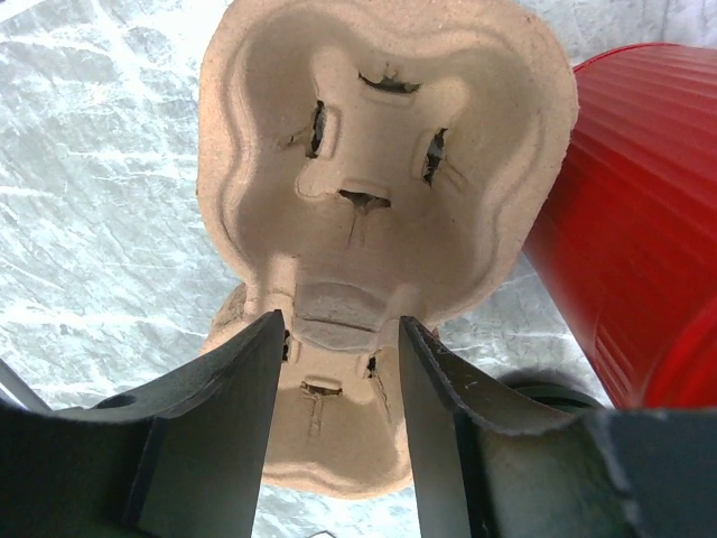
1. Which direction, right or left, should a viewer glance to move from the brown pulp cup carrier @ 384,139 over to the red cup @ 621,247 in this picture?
right
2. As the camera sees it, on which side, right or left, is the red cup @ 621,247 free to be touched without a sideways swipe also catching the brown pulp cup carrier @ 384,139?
right
